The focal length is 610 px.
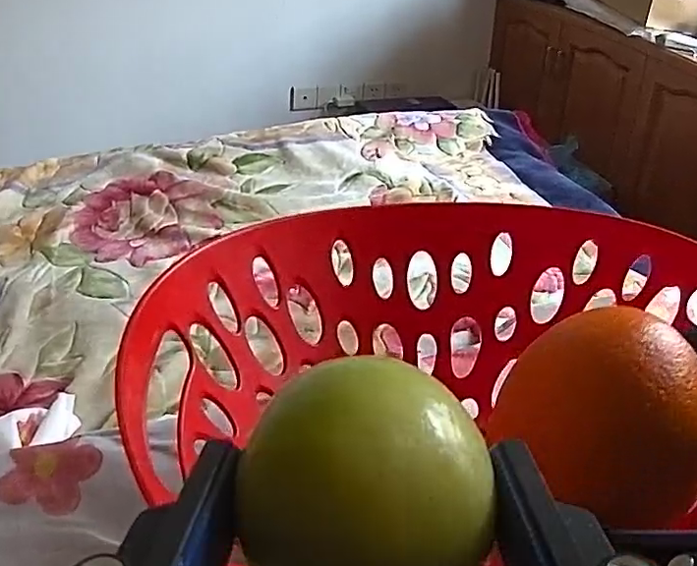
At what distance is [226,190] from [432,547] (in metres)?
1.000

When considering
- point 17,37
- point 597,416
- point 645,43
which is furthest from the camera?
point 17,37

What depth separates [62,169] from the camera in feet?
3.583

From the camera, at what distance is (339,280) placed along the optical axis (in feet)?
0.891

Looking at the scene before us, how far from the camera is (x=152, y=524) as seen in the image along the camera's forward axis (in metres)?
0.088

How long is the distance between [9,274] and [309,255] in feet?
2.436

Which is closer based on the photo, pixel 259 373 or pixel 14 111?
pixel 259 373

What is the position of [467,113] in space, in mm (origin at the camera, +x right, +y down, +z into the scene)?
(269, -388, 1325)

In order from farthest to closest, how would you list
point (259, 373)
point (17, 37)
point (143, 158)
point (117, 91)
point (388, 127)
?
point (117, 91) → point (17, 37) → point (388, 127) → point (143, 158) → point (259, 373)

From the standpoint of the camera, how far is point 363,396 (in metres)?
0.103

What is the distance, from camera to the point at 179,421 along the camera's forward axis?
0.608ft

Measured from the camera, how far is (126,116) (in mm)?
1806

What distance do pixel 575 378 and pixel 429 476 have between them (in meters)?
0.091

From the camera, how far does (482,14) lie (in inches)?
79.08

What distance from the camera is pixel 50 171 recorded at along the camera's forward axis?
1.079 m

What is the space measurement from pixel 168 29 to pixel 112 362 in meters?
1.367

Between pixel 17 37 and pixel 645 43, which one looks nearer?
pixel 645 43

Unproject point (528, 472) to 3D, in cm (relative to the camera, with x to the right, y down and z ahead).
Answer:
(3.2, 3.4, 10.1)

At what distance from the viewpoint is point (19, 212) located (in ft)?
3.137

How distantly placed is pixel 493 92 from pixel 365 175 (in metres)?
1.211

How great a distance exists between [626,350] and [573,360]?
16 millimetres

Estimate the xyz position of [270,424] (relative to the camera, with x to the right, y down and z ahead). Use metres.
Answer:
(-0.014, 0.025, 0.106)

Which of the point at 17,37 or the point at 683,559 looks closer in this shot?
the point at 683,559
